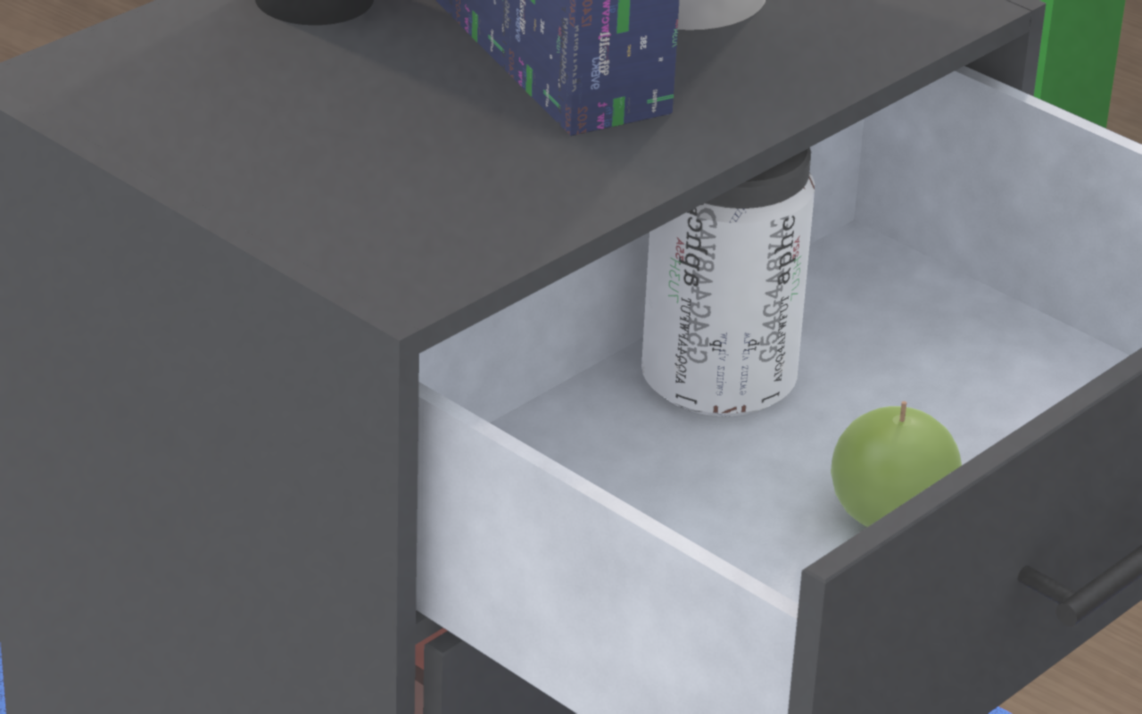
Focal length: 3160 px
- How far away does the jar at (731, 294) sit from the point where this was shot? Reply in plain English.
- 1.52 m from the camera.
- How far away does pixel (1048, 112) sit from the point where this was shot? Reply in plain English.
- Around 1.60 m.
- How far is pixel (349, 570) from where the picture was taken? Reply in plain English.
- Estimated at 1.43 m.
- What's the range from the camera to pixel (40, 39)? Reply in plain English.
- 4.36 m, roughly.
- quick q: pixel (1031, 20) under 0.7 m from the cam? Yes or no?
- No
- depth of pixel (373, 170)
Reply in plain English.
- Close to 1.45 m.
